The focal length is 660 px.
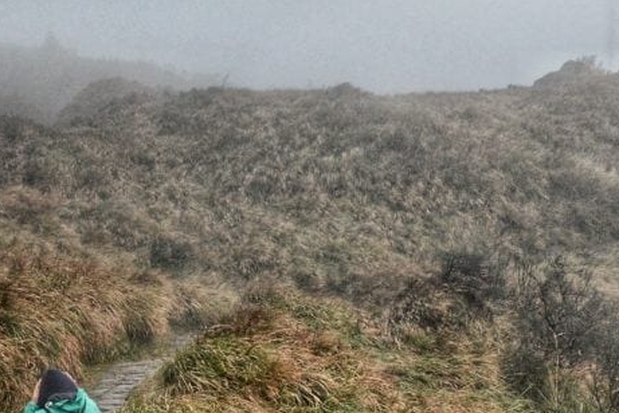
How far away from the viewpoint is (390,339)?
10.5 meters

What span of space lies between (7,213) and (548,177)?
76.7 feet

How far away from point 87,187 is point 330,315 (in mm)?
19148

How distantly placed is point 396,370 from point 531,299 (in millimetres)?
4322

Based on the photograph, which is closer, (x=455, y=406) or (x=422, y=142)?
(x=455, y=406)

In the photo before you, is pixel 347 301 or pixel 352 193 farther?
pixel 352 193

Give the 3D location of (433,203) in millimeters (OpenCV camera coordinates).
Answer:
(5459, -98, 28819)

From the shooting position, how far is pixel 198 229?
82.6ft

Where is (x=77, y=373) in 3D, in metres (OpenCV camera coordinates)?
(-3.28, 2.39, 9.42)

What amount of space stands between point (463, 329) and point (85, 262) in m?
8.95

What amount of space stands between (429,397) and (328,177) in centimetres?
2269

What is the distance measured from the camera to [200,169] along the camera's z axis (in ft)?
104

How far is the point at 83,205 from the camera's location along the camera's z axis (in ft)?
83.2

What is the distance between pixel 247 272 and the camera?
21.2 m

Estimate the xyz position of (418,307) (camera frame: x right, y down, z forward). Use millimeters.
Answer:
(1958, 1827, 11608)

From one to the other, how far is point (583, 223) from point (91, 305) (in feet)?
72.9

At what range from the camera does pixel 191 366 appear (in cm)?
794

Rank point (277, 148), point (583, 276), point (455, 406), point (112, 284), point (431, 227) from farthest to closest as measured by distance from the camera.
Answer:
point (277, 148)
point (431, 227)
point (583, 276)
point (112, 284)
point (455, 406)

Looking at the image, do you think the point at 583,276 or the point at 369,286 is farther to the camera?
the point at 583,276

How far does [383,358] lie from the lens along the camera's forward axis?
9.69 m

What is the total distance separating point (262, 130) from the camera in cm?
3527

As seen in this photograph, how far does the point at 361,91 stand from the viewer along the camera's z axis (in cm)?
4049

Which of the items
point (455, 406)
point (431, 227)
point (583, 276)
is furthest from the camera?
point (431, 227)
